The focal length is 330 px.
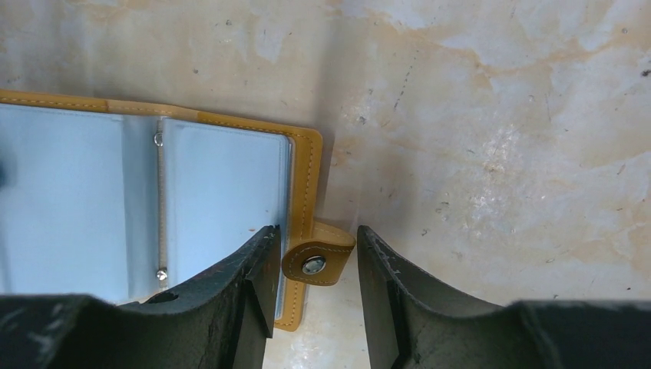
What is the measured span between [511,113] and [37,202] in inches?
8.14

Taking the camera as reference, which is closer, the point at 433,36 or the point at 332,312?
the point at 433,36

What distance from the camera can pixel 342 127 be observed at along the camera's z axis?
0.464ft

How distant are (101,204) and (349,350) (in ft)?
0.455

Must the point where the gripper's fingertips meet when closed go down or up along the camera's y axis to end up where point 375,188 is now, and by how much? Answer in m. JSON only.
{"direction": "up", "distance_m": 0.020}

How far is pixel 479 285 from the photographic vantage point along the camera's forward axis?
0.479 ft

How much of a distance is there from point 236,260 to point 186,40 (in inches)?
4.10

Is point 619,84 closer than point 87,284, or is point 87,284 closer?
point 619,84

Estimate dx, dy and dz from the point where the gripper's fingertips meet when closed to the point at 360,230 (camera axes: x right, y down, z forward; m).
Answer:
(0.018, -0.002, -0.010)

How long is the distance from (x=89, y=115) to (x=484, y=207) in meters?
0.171

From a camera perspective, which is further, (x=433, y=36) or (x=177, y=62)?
(x=177, y=62)

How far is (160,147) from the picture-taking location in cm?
15.4

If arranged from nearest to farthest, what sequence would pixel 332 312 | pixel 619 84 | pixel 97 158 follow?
pixel 619 84
pixel 97 158
pixel 332 312

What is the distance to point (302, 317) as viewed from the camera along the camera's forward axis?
17.0cm

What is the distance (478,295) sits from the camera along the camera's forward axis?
147 mm

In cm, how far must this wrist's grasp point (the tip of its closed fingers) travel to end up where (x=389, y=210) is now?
3.4

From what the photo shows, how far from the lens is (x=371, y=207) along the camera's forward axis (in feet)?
0.484

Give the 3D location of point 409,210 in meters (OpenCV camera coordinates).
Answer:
(0.036, 0.010, 0.144)

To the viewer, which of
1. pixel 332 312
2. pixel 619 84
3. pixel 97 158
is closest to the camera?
pixel 619 84

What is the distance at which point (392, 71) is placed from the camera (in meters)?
0.132

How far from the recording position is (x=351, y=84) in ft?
0.447

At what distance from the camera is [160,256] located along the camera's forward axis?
0.553ft

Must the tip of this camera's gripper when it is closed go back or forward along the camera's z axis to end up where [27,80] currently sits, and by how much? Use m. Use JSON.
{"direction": "forward", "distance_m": 0.021}

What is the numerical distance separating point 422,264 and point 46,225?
0.572 feet

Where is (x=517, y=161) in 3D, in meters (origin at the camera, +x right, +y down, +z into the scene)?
(0.075, -0.010, 0.130)

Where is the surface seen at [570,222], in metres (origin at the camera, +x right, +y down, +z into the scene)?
(0.098, 0.014, 0.131)

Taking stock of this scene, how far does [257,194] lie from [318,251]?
0.124 feet
